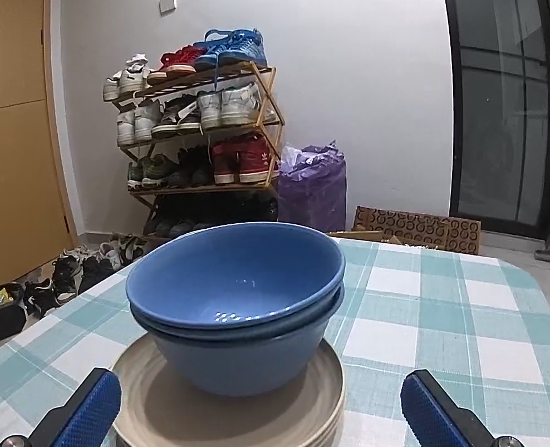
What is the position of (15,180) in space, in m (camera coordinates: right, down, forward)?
(-1.529, -0.330, 1.605)

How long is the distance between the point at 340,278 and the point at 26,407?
13.00 inches

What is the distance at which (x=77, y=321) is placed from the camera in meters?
0.401

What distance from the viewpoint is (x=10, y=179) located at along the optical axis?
5.160 ft

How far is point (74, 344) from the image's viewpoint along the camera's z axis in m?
0.349

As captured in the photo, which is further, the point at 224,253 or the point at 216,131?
the point at 216,131

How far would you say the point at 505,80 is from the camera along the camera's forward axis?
4.719ft

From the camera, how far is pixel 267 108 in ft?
4.012

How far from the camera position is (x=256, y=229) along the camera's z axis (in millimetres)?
334

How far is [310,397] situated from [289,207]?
87.5 cm

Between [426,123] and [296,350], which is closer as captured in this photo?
[296,350]

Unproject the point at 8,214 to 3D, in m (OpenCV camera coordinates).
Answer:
(-1.564, -0.127, 1.576)

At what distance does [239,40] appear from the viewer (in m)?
1.129

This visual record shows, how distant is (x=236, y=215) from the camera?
4.471ft

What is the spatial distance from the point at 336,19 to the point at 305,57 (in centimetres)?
19.8

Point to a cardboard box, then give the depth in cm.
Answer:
(418, 226), 119.9 cm

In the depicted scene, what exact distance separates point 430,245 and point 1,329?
4.147ft

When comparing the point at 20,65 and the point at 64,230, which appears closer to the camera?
the point at 20,65
